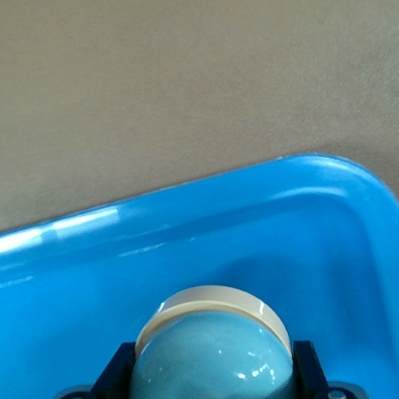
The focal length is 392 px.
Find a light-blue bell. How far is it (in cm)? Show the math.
Pixel: (213, 365)
Edges: (133, 371), (293, 371)
Span in the image = 293 − 133 = 160 px
True span ≈ 5.2 cm
Depth = focal length × true span / span in the image = 392 × 5.2 / 160 = 12.7 cm
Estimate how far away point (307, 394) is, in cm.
11.9
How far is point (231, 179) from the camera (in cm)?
14.1
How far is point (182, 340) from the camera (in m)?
0.124
